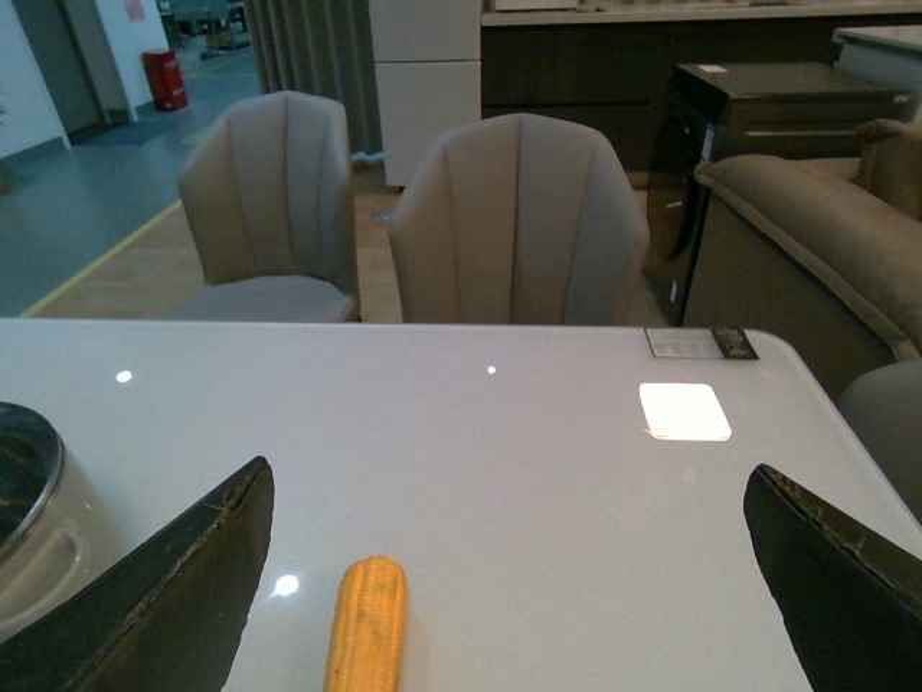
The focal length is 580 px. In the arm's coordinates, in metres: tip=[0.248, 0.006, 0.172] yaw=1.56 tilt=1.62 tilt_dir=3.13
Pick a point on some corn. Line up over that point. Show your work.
Corn: pixel (366, 630)
Spot straight below the gripper: below the picture
Offset right in the picture ≈ -0.080 m
Offset up in the picture ≈ 0.176 m
Picture right, in the arm's axes = (cos(yaw), sin(yaw)) = (cos(1.56), sin(1.56)) = (0.011, 1.000)
Picture up, in the arm's axes = (-sin(yaw), cos(yaw)) = (-1.000, 0.011)
Move = offset right × picture right + offset up × picture up = -0.080 × (0.011, 1.000) + 0.176 × (-1.000, 0.011) = (-0.177, -0.078) m
Goal = tip + move = (0.248, 0.006) + (-0.177, -0.078) = (0.071, -0.072) m
Distance to move = √((-0.177)² + (-0.078)²) = 0.193 m
Lined up before the move (within 0.02 m)? 0.193 ≥ 0.02, so no
